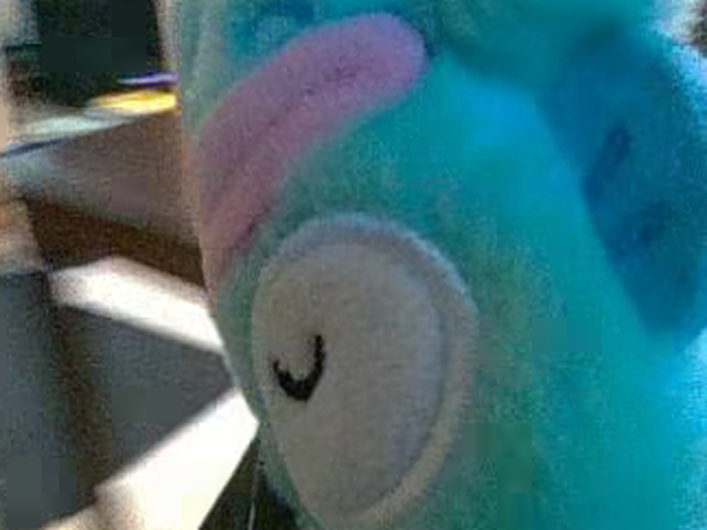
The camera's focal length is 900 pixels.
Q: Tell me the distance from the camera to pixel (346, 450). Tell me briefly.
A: 6.3 centimetres from the camera.
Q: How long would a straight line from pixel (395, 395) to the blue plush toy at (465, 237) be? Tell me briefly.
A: About 1.2 centimetres apart.
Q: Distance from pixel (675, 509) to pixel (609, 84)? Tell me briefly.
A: approx 3.0 centimetres
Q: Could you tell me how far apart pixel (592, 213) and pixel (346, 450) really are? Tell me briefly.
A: Just about 2.4 centimetres.
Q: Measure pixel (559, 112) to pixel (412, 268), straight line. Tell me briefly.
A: About 1.5 centimetres, straight-line.
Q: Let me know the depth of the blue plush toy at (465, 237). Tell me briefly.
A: Around 6.1 centimetres.
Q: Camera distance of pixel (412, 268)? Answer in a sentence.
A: That's 6.1 centimetres.
